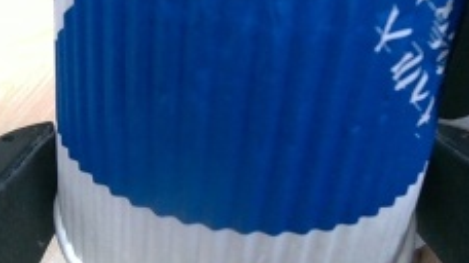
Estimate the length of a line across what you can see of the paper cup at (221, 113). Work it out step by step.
Actual span: about 5.5 cm
Endpoints: (58, 113), (435, 113)
Apparent span = 435 - 58 = 377 px
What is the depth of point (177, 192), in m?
0.066
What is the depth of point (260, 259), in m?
0.068
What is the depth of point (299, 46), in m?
0.052
